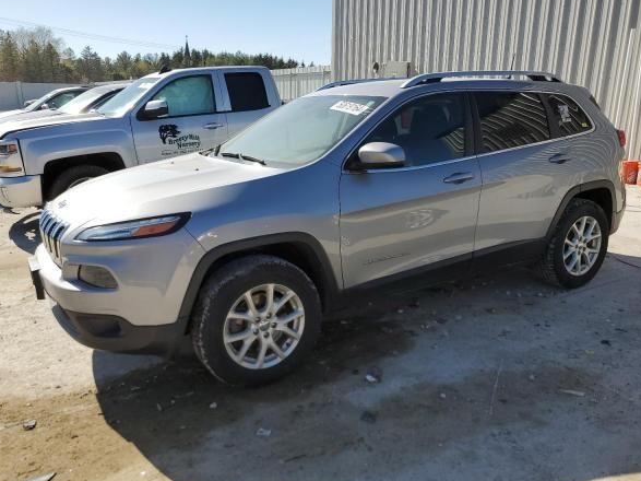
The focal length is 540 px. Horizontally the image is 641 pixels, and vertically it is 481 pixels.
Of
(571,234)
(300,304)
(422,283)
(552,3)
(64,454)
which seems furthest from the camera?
(552,3)

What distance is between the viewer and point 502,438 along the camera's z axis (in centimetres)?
275

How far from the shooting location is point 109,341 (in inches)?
113

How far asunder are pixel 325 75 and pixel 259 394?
1711 centimetres

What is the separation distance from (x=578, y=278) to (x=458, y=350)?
174 centimetres

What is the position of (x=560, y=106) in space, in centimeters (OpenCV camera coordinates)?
(199, -111, 446)

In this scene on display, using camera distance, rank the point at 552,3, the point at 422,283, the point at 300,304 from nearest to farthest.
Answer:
the point at 300,304
the point at 422,283
the point at 552,3

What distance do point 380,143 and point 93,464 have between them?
2.31 metres

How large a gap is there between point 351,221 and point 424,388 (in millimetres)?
1098

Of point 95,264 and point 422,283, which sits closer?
point 95,264

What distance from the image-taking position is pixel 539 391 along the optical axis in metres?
3.17

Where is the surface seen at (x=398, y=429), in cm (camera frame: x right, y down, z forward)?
(41, 99, 284)

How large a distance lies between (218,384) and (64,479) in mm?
998

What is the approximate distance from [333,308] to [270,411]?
772mm

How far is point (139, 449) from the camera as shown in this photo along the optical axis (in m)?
2.74

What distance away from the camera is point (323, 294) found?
11.2 ft

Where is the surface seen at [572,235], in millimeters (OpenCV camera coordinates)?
(2183, -42, 4638)

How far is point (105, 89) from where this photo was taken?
32.2ft

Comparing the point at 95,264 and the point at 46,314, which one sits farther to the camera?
the point at 46,314

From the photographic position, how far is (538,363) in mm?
3501

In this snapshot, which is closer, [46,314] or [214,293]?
[214,293]

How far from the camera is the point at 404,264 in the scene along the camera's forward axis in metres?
3.65

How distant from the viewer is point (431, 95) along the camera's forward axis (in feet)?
12.5
